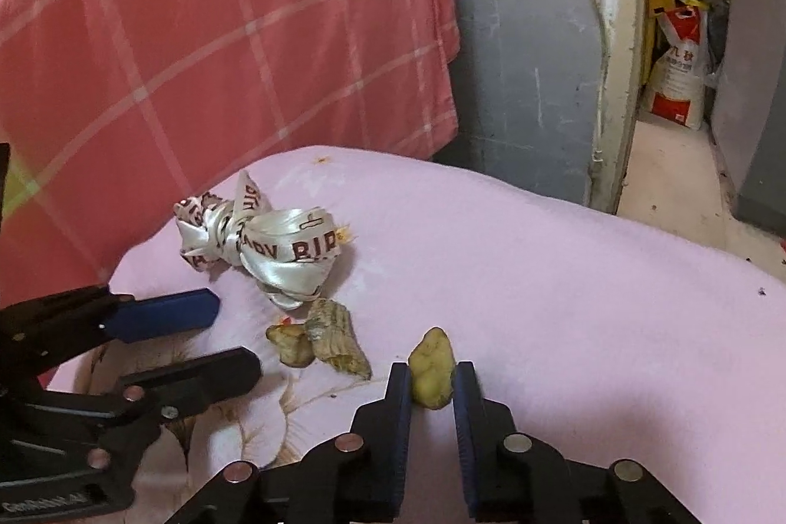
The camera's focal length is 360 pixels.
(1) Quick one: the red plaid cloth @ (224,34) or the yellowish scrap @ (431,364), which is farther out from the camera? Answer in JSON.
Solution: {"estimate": "red plaid cloth"}
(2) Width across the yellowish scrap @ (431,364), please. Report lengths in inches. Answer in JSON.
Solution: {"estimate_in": 0.6}
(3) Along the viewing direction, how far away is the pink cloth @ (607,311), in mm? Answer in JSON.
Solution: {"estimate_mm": 122}
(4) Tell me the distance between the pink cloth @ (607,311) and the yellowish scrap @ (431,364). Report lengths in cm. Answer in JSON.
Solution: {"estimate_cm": 6.8}
